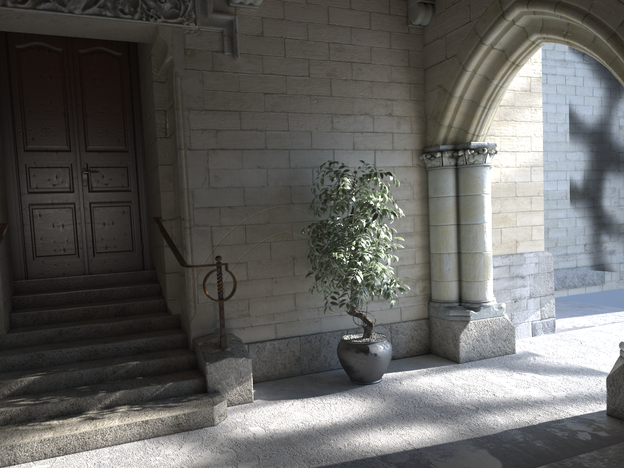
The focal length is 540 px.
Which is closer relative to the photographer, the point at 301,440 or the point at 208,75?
the point at 301,440

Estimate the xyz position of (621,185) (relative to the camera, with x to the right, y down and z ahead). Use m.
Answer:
(2.83, -0.67, 4.94)

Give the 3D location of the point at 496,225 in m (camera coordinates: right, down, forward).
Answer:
(1.66, -0.30, 4.86)

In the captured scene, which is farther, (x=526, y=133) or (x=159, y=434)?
(x=526, y=133)

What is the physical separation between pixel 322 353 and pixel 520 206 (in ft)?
7.63

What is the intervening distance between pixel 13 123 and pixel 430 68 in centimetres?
340

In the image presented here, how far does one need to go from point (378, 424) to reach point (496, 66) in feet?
8.78

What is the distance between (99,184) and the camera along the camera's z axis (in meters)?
4.63

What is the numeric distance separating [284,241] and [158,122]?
4.23 feet

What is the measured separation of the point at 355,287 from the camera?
11.5ft

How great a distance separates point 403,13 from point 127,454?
149 inches

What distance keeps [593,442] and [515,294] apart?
2324 millimetres

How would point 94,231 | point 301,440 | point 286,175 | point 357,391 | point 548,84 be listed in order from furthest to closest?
point 548,84 > point 94,231 > point 286,175 > point 357,391 > point 301,440

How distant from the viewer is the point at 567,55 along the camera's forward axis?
7.69 meters

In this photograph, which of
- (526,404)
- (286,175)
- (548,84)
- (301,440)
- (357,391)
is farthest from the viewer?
(548,84)

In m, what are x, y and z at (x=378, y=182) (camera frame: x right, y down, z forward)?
(0.49, -0.57, 4.02)

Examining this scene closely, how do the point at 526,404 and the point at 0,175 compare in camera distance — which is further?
the point at 0,175

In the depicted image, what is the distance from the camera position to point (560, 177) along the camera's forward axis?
7759mm

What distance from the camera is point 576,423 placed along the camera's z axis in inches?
117

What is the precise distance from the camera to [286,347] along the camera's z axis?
4078 mm

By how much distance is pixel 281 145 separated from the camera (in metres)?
4.00

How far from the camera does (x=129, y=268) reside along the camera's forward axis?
4755mm

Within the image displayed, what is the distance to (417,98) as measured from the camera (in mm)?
4455
